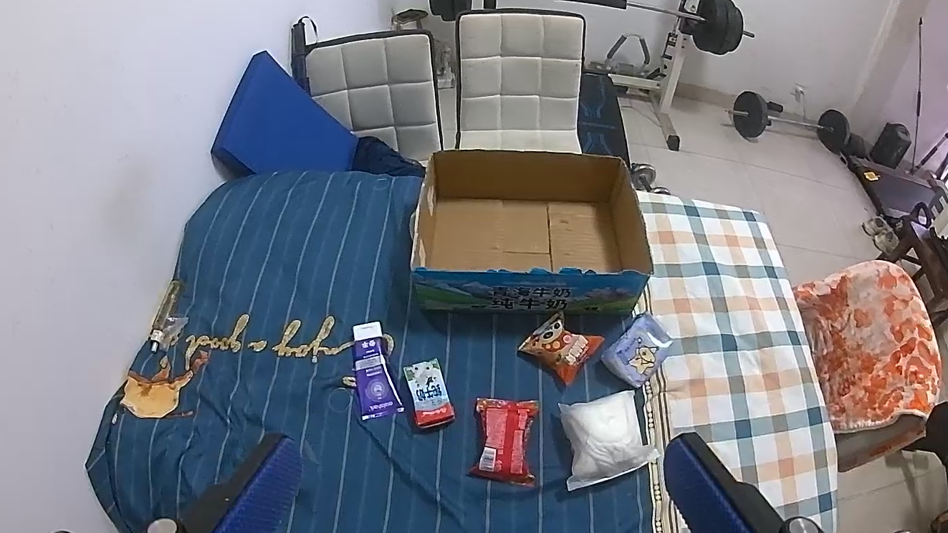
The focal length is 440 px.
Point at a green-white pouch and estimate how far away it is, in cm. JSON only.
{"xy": [431, 393], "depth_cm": 56.8}
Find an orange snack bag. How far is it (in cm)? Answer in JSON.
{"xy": [559, 348], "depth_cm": 58.8}
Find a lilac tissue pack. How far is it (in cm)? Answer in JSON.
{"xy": [638, 352], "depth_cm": 58.6}
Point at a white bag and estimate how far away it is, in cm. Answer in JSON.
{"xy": [602, 438], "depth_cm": 50.2}
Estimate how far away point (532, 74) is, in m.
1.218
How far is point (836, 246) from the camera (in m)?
1.711
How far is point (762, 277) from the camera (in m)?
0.692
